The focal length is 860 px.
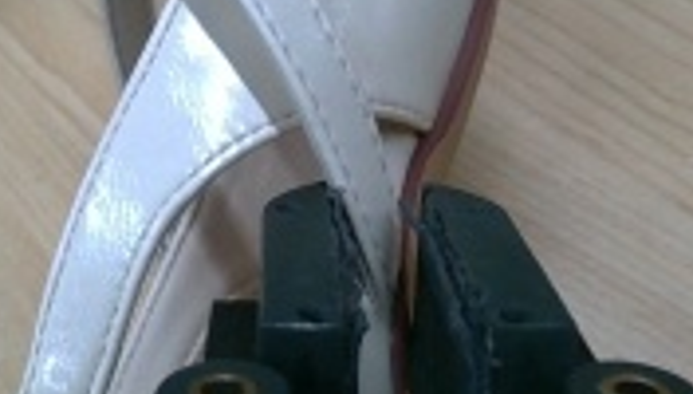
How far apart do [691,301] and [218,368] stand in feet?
0.35

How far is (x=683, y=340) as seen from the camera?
148 millimetres

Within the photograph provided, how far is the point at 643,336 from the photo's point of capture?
5.91 inches

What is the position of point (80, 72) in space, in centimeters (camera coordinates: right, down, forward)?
(-6.6, -3.1, 21.0)

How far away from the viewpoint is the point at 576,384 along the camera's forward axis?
0.234 feet

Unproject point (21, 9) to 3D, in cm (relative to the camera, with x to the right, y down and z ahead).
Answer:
(-8.8, -5.1, 22.8)

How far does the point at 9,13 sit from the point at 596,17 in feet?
0.50

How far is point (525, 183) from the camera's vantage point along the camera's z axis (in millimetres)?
171

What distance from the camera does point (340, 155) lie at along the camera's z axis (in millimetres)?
95

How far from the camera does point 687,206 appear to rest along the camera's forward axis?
0.16m

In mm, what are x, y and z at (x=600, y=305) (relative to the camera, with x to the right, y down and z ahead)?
(45, 19, 154)

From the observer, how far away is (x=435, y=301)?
0.290ft

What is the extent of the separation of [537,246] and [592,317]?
0.68 inches

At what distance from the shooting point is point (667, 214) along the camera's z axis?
0.16 m

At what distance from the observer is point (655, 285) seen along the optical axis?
0.15 m
